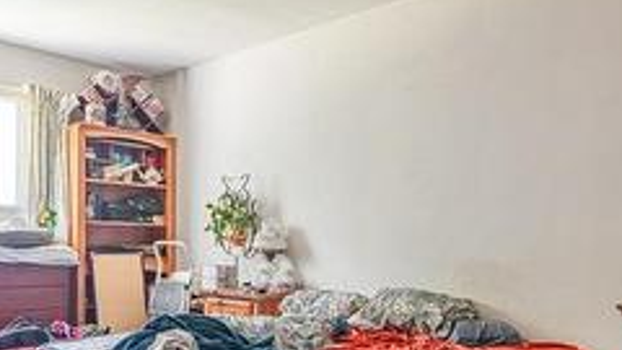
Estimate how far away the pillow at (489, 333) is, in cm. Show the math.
Endpoints: (448, 333), (520, 334)
Real size ≈ 36.0 cm
Size in the image = sqrt((520 - 448)^2 + (334 - 333)^2) = 72 px
Focal length ≈ 580 px
Depth = focal length * real size / size in the image = 580 * 36.0 / 72 = 290.0 cm
